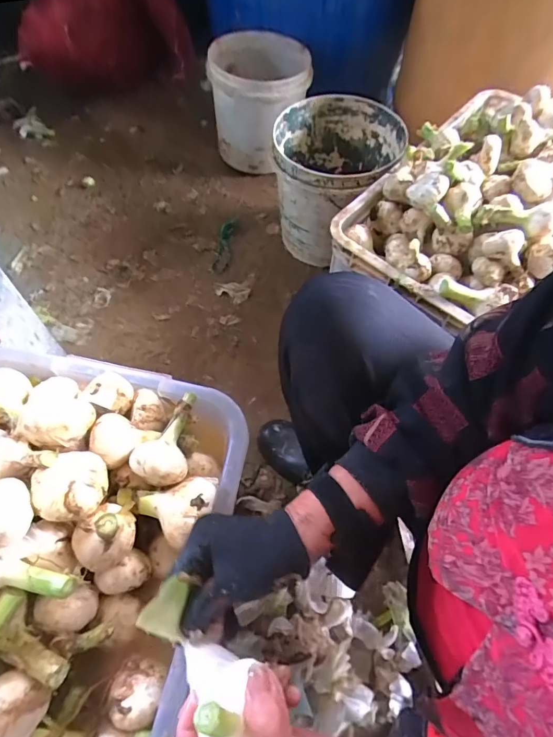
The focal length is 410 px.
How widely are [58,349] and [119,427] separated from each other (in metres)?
0.360

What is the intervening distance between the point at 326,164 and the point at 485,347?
0.848m

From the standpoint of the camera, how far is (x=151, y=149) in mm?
1291

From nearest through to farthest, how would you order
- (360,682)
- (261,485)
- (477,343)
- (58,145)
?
(477,343)
(360,682)
(261,485)
(58,145)

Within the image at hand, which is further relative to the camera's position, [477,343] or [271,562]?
[477,343]

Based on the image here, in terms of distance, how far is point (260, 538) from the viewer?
303 millimetres

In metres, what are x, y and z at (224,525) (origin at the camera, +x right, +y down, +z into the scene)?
(-0.039, 0.117, 0.310)

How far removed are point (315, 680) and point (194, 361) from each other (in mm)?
570

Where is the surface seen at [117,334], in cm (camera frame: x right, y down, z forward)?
(-34.1, -7.3, 88.6)

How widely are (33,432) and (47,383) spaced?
8.9 centimetres

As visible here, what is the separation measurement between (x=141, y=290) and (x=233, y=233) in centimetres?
27.4

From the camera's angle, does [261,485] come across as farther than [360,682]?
Yes

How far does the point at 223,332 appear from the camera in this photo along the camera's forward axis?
89.0 cm

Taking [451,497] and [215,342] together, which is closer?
[451,497]

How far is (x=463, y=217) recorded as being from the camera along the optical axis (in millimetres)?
590

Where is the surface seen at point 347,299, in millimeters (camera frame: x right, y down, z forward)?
(63, -61, 364)

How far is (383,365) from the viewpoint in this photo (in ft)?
1.200

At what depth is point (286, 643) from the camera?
57.4cm

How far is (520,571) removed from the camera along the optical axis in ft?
0.735

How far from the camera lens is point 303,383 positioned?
1.299ft

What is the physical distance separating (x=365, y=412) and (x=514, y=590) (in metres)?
0.173

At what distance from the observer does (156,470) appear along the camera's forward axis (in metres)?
0.387

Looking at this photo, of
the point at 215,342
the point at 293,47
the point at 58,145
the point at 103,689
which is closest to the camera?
the point at 103,689
